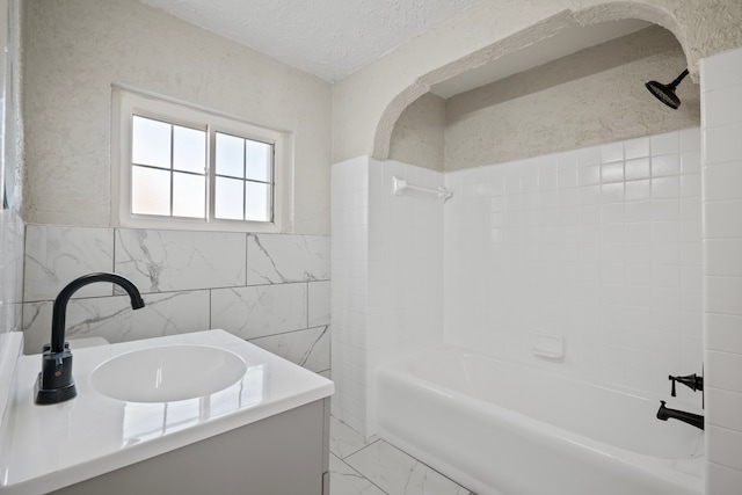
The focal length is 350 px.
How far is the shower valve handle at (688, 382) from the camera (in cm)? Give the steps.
Edges: (670, 386), (703, 382)
Actual span ≈ 14.4 cm
Span in pixels = √((703 − 670)² + (386 − 382)²) = 33 px
Depth = focal length × actual span / span in pixels = 350 × 14.4 / 33 = 152.7 cm
